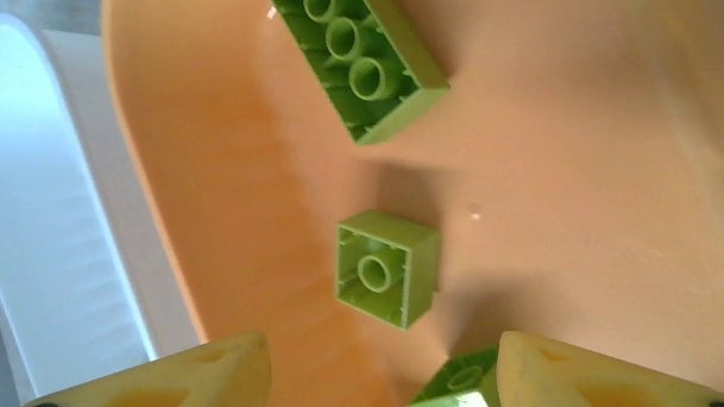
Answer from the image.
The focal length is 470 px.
Q: Of the white container near (93,306) and the lime green lego near (382,80), which one is closer to the gripper's fingertips?
A: the lime green lego
Q: If the gripper has to get away from the orange container near (583,169), which way should it move vertically in the image, down or up?
A: down
Q: Look at the lime green lego near (382,80): is the orange container near (583,169) to its left or its right in the photo?
A: right
Q: Okay, so there's the white container near (93,306). Is the orange container near (583,169) closer to the camera than that, or farther?
A: closer
